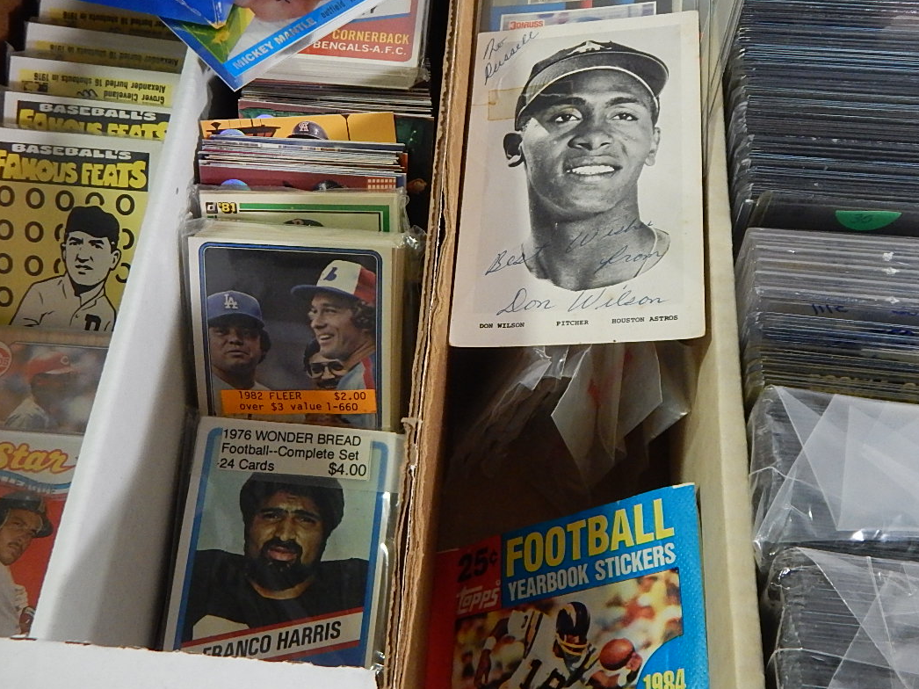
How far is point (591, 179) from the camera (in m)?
0.371
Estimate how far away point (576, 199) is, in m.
0.371
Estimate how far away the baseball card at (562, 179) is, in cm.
37.2
